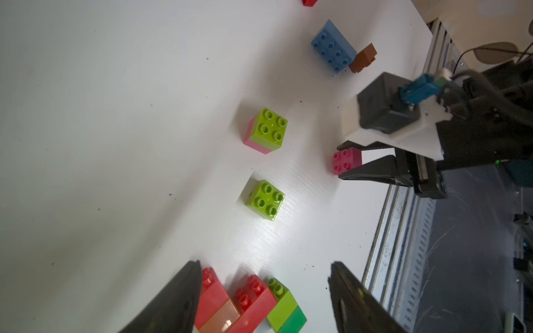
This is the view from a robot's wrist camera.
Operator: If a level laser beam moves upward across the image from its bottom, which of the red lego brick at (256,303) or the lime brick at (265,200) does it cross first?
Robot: the red lego brick
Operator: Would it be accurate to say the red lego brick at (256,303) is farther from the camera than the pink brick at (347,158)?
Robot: no
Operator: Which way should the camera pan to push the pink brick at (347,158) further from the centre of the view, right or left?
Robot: left
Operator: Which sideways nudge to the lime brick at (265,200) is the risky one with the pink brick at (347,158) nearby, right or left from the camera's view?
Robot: right
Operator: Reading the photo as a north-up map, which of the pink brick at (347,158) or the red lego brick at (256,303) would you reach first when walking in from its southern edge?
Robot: the red lego brick
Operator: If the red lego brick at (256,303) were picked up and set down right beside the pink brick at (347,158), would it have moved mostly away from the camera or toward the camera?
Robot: away from the camera
